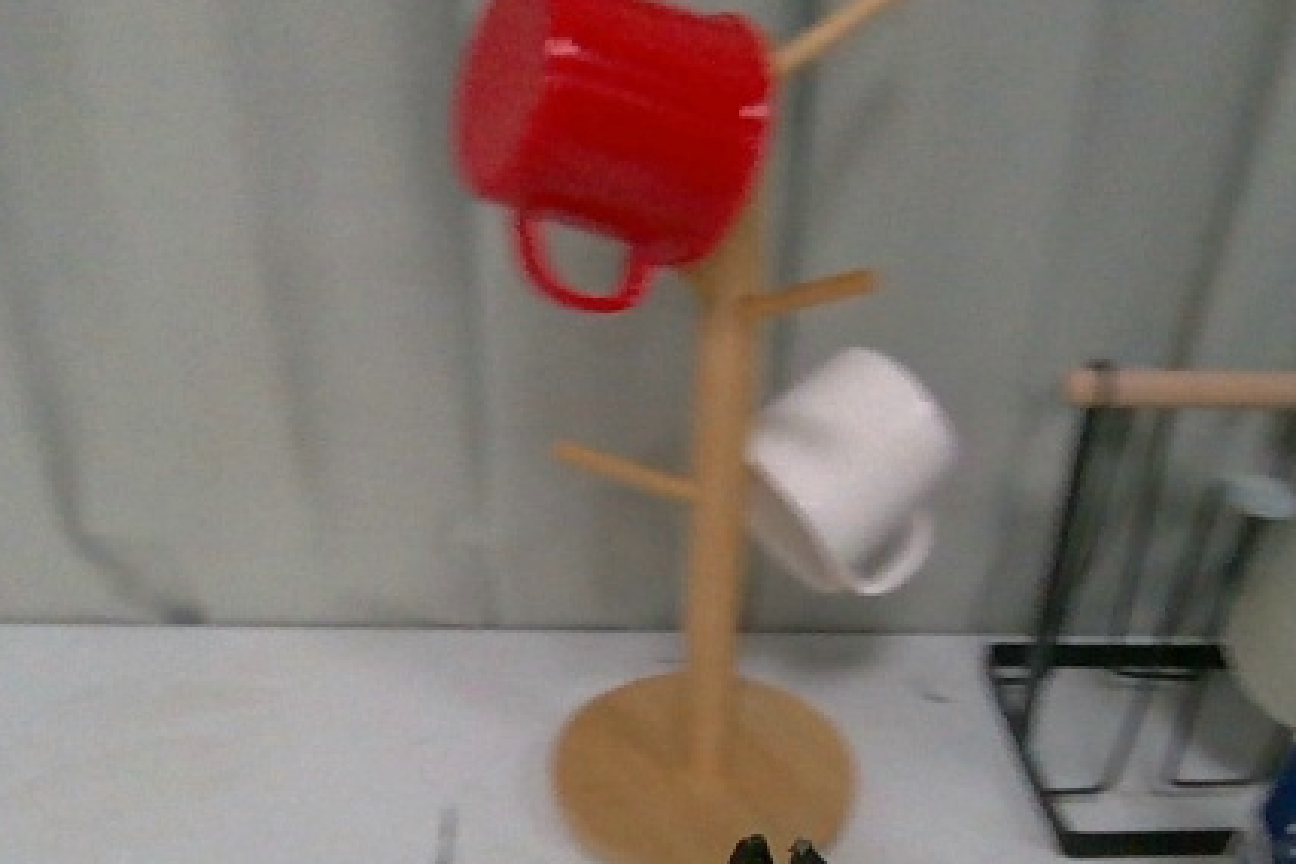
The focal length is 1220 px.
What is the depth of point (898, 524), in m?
0.464
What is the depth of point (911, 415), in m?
0.442
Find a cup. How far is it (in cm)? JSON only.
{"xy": [613, 111], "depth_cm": 32.3}
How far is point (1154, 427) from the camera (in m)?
0.501
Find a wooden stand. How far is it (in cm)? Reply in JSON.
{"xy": [692, 759], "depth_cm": 49.4}
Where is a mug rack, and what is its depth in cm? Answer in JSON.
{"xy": [1151, 643], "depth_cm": 58.4}
